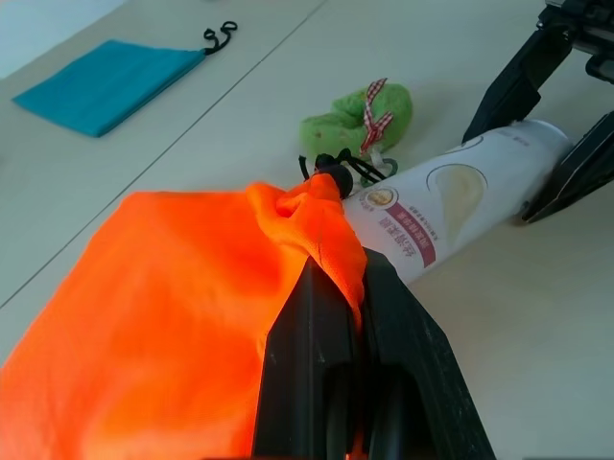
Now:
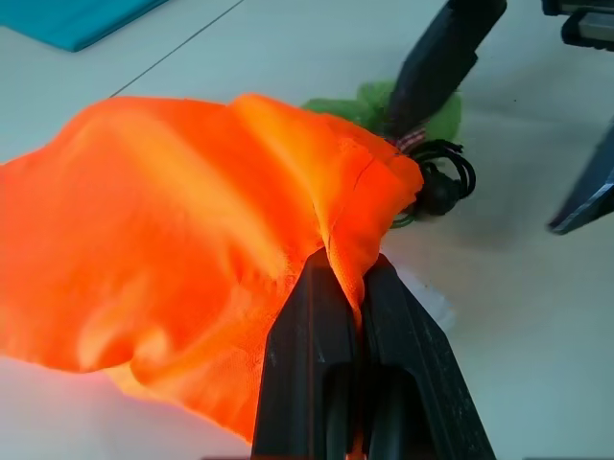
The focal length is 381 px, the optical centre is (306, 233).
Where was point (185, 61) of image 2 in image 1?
[199, 141]
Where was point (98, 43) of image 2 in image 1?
[118, 126]
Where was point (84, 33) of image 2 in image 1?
[106, 118]
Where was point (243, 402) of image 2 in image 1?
out of view
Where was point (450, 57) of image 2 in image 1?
moved
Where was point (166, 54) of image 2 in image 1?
[181, 134]
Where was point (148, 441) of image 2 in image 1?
out of view
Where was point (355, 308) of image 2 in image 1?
on the gripper
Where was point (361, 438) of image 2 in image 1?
on the gripper
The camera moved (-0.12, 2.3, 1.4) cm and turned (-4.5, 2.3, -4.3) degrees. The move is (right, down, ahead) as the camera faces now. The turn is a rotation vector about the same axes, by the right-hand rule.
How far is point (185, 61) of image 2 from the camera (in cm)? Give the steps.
In image 1: (199, 141)
Lens distortion: small
Without the rotation = (199, 141) rotated by (4.5, -2.3, 4.3) degrees = (188, 99)
Disparity in y = 99 - 61 = 38 px
Pixels from centre = 99 - 233 = -134 px
Depth = (focal length * move down - pixels from centre * move ahead) / disparity = (381 * 2.3 - (-134) * 1.4) / 38 = (876.3 - (-187.6)) / 38 = 1063.9 / 38 = 28.0 cm
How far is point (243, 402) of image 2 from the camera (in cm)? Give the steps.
In image 1: out of view, so can't triangulate
Depth by eye: about 10.5 cm
